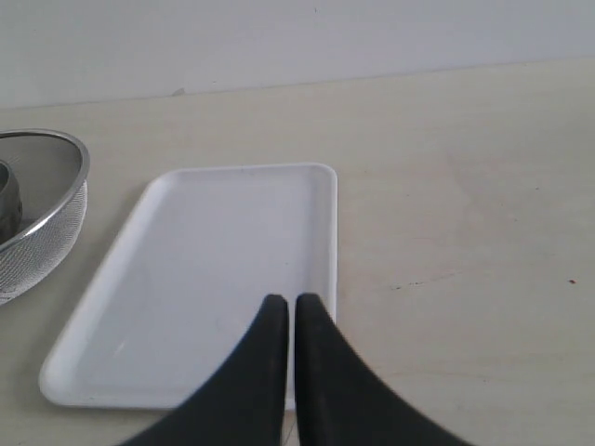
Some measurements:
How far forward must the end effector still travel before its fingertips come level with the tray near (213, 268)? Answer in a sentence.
Measured along the approach axis, the fingertips are short of the tray near (213, 268) by 22.6 cm.
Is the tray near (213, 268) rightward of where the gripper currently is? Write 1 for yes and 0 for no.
0
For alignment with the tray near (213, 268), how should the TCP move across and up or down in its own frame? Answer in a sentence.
Move the gripper 6.3 cm to the left and 10.4 cm down.
